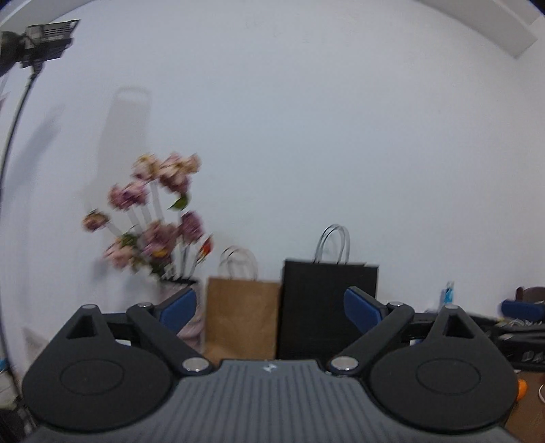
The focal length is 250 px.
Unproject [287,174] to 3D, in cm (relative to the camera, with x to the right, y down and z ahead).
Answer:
(4.8, -16.0, 75.9)

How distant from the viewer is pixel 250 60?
787 millimetres

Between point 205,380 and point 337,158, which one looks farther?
point 337,158

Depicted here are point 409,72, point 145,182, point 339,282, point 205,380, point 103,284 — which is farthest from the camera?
point 409,72

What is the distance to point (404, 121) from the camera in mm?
779

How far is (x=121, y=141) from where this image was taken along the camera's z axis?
0.763 metres

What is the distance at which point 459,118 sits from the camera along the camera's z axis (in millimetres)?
788

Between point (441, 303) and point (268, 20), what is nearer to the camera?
point (441, 303)

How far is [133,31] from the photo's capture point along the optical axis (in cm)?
79.6

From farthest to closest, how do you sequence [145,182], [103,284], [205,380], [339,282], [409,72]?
[409,72], [103,284], [339,282], [145,182], [205,380]

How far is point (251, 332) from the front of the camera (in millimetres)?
655

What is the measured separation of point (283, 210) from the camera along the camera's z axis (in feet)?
2.466

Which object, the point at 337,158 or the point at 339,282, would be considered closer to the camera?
the point at 339,282

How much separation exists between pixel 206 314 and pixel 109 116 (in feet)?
2.675

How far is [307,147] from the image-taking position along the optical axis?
0.766m

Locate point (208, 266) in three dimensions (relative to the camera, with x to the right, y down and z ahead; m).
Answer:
(-0.188, 0.118, 0.738)

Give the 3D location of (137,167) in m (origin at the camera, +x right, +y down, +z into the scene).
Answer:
(-0.317, -0.141, 0.529)

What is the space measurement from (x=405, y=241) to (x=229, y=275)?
57.1 centimetres

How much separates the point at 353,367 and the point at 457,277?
3.182ft

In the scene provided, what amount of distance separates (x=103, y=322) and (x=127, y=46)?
126.5 centimetres

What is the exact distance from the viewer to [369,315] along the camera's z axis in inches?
4.27

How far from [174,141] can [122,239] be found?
0.379 metres

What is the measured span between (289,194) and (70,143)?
0.920 m
